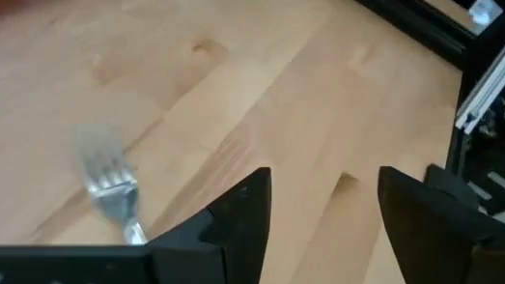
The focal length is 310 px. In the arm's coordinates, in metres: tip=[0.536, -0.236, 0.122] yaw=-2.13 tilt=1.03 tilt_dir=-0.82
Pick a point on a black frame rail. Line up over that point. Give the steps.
Black frame rail: at (406, 12)
Going straight down, the gripper lands at: (239, 261)
Error right in the picture ≈ 0.189 m
Error up in the picture ≈ 0.332 m
Picture right, in the arm's axes = (cos(yaw), sin(yaw)) = (cos(-2.13), sin(-2.13)) = (-0.531, -0.848)
Picture up, in the arm's axes = (-sin(yaw), cos(yaw)) = (0.848, -0.531)
Move = error right × picture right + error up × picture up = 0.189 × (-0.531, -0.848) + 0.332 × (0.848, -0.531) = (0.181, -0.337) m
New position = tip + move = (0.536, -0.236) + (0.181, -0.337) = (0.717, -0.573) m
Distance to move = √(0.181² + (-0.337)²) = 0.383 m
Lined up before the move (within 0.02 m)? 0.383 ≥ 0.02, so no
